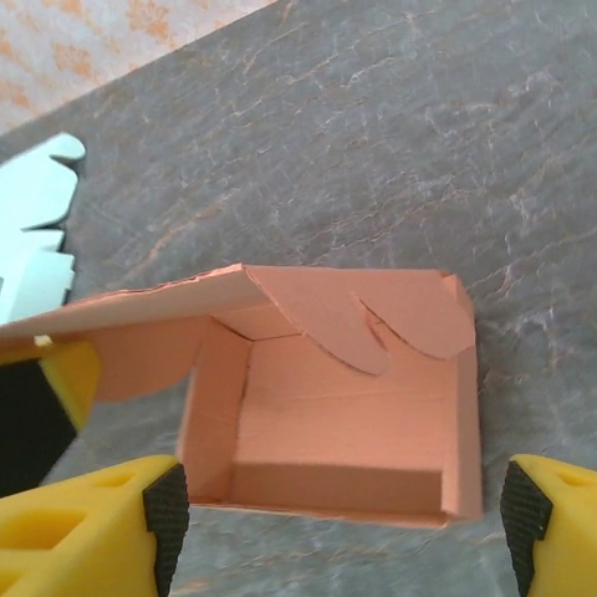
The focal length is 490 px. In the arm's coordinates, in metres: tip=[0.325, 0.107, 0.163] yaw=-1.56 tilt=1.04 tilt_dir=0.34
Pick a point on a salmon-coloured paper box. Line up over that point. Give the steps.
Salmon-coloured paper box: pixel (332, 404)
Spot straight below the gripper: (512, 520)
Offset right in the picture ≈ -0.086 m
Offset up in the picture ≈ 0.062 m
Picture right, in the arm's axes = (cos(yaw), sin(yaw)) = (cos(-1.56), sin(-1.56)) = (0.011, -1.000)
Picture up, in the arm's axes = (-sin(yaw), cos(yaw)) = (1.000, 0.011)
Move = offset right · picture right + offset up · picture up = -0.086 · (0.011, -1.000) + 0.062 · (1.000, 0.011) = (0.061, 0.087) m
Goal = tip + move = (0.325, 0.107) + (0.061, 0.087) = (0.386, 0.194) m
Length of the move = √(0.061² + 0.087²) = 0.106 m
Lined up already (within 0.02 m)? 0.106 ≥ 0.02, so no
